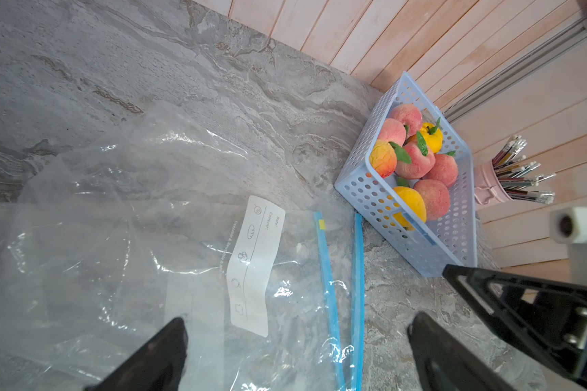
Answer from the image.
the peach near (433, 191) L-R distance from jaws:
0.244 m to the right
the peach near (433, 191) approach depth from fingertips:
0.310 m
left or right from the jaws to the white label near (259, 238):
Left
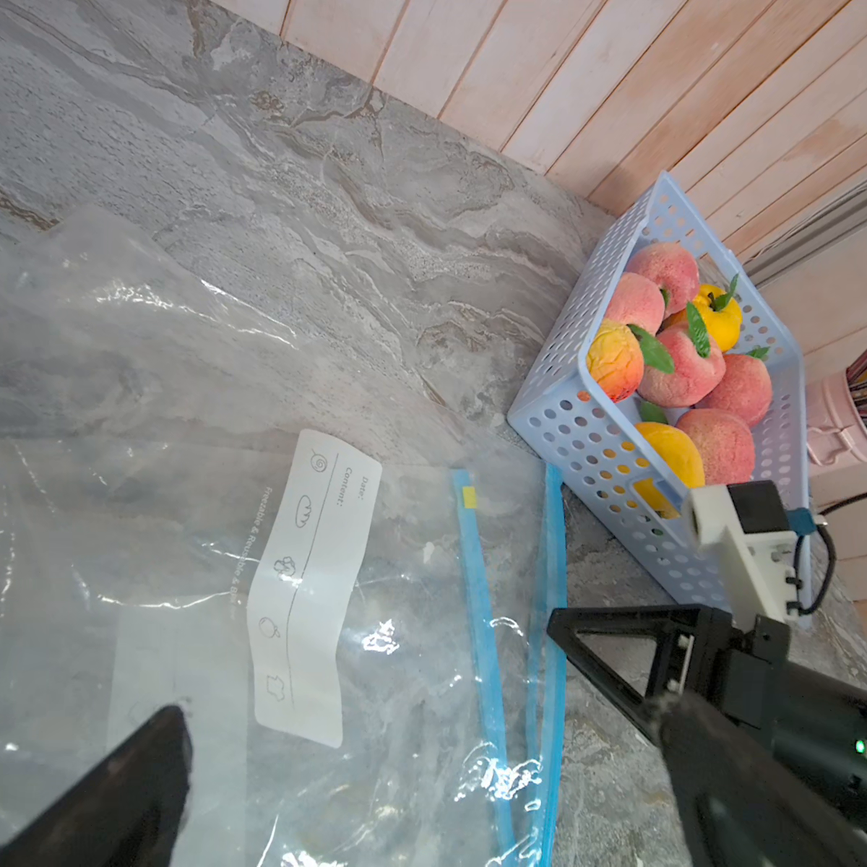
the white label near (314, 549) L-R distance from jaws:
0.060 m to the left
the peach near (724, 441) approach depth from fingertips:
0.301 m
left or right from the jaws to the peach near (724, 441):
Right
